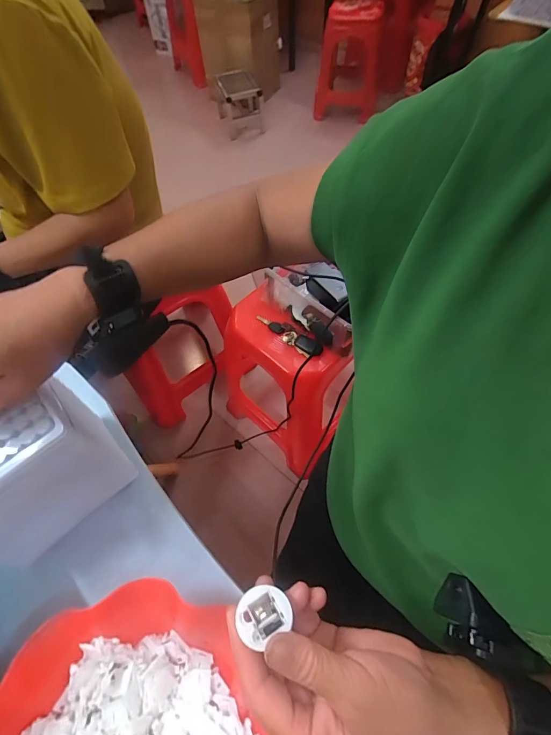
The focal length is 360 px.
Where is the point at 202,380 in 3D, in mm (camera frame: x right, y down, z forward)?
(-228, 41, 1134)

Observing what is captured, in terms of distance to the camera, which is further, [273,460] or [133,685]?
[273,460]

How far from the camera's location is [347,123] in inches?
95.28

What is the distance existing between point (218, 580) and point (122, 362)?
8.69 inches

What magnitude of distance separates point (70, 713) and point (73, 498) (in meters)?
0.158

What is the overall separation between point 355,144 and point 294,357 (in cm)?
47.9

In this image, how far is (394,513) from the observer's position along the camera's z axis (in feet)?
1.052

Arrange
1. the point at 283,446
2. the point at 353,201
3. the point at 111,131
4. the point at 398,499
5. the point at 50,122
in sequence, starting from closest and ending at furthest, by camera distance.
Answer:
the point at 353,201, the point at 398,499, the point at 50,122, the point at 111,131, the point at 283,446

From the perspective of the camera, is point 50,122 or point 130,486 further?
point 50,122

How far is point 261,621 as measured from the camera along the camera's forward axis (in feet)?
0.710

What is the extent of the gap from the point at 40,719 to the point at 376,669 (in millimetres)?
259

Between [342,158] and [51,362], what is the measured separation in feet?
0.867

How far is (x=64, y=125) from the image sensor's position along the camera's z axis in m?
0.446

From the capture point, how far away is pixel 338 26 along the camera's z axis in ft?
6.391

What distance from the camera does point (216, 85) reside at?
2.242 meters

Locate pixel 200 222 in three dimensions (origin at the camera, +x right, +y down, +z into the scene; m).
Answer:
(-0.064, -0.124, 0.311)

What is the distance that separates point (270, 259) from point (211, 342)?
2.538 ft

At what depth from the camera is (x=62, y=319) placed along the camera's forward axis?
25.5 cm

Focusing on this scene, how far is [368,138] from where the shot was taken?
0.263m

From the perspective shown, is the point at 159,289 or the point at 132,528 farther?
the point at 132,528

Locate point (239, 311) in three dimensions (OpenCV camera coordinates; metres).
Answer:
(-0.083, -0.130, 0.851)

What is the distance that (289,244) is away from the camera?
351mm

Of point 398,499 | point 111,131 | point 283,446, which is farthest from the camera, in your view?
point 283,446
